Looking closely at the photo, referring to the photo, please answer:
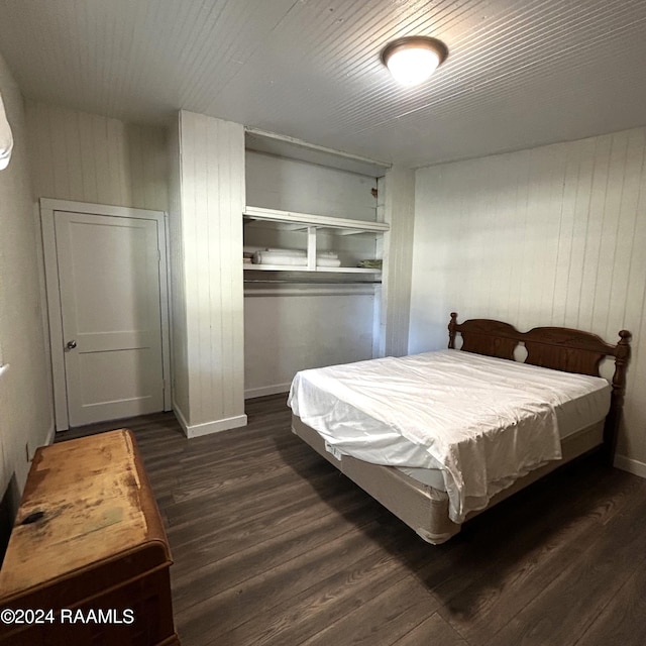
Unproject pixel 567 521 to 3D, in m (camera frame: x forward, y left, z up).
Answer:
(2.21, -1.52, -1.23)

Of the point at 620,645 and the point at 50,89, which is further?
the point at 50,89

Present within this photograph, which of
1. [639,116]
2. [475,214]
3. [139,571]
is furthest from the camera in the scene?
[475,214]

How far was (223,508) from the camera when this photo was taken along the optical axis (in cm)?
227

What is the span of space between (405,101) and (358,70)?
21.2 inches

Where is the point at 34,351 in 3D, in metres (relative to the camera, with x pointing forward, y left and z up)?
(2.53, 2.05, -0.20)

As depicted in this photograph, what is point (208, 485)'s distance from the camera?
2514mm

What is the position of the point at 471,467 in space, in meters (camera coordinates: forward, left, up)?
(1.75, -0.73, -0.71)

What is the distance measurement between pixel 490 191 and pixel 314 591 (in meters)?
3.74

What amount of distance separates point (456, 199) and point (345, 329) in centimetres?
204

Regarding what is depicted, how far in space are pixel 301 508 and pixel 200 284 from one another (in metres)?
1.95

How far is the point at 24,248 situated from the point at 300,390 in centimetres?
215

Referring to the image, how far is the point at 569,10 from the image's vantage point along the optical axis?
1.62 m

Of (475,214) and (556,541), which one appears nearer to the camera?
(556,541)

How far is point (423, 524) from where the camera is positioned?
70.2 inches

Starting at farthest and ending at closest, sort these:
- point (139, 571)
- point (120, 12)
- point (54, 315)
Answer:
point (54, 315), point (120, 12), point (139, 571)

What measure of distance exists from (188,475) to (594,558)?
2549 millimetres

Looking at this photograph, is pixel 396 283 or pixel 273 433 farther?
pixel 396 283

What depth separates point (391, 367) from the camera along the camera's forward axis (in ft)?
10.0

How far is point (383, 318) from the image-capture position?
442 cm

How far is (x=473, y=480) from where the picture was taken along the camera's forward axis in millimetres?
1751

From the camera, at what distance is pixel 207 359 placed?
3203mm

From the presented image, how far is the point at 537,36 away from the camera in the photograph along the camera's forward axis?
1.82 meters
